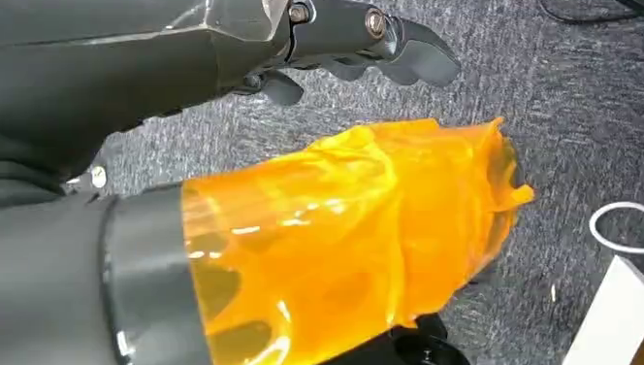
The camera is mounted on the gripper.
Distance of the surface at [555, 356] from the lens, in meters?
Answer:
About 0.538m
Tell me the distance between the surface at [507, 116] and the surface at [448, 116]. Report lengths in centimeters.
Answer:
About 7.9cm
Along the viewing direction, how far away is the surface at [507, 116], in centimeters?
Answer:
About 53.9cm
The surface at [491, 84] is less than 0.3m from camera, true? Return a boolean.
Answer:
False
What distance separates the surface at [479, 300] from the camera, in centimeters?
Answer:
About 57.5cm
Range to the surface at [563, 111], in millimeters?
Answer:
About 510mm
